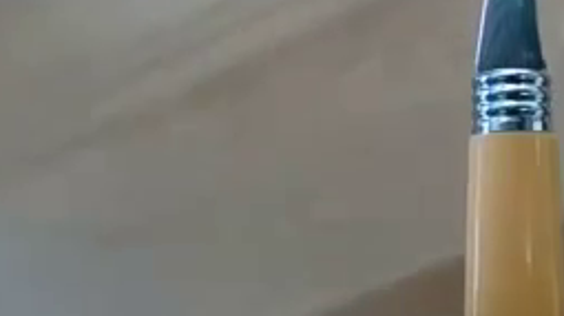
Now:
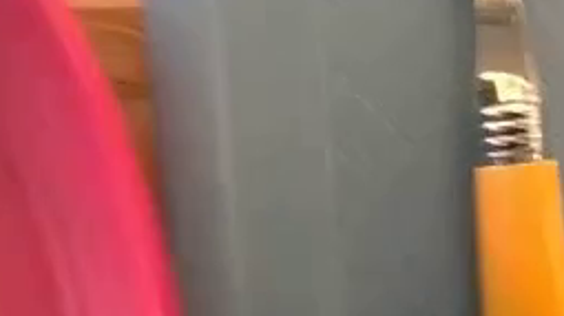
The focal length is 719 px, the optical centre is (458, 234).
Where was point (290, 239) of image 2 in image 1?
out of view
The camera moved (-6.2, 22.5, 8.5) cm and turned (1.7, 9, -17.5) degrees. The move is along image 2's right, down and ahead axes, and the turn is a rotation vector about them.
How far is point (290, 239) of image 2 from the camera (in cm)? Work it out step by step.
Same point in image 1: out of view, so can't triangulate
Depth ≈ 11.5 cm
